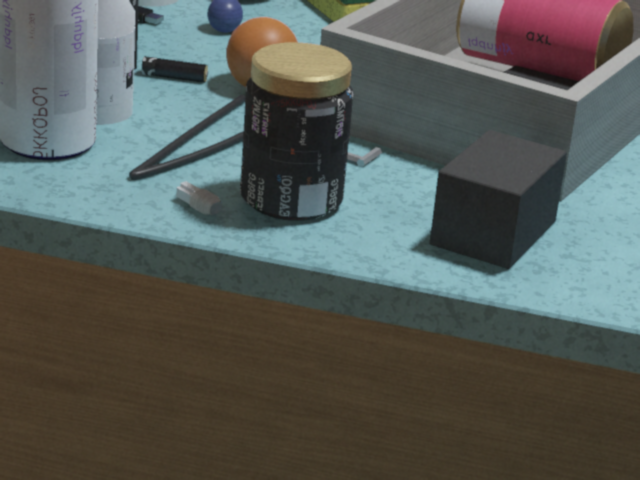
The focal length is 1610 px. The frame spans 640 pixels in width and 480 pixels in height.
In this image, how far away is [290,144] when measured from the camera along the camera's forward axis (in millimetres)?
1019

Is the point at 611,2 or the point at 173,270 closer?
the point at 173,270

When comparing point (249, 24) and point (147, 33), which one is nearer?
point (249, 24)

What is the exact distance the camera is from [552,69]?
3.990 feet

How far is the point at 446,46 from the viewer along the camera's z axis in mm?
1328

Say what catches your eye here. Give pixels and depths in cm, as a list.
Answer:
- battery (174, 69): 124.0 cm
- can (545, 33): 120.2 cm

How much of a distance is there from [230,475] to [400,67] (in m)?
0.892

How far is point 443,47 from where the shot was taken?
52.10 inches

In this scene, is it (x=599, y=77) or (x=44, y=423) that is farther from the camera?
(x=44, y=423)

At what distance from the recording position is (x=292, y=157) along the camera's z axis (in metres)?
1.023

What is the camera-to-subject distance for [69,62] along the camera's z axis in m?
1.070

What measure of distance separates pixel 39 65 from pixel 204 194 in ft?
0.463

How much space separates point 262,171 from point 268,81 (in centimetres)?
6.1

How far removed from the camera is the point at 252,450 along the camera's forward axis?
77.26 inches

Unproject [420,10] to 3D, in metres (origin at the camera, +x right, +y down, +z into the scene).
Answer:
(0.079, -0.180, 1.263)

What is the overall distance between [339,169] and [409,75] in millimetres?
124

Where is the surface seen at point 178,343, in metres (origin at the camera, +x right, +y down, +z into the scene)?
(-0.191, 0.139, 2.168)

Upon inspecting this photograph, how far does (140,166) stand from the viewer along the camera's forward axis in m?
1.091
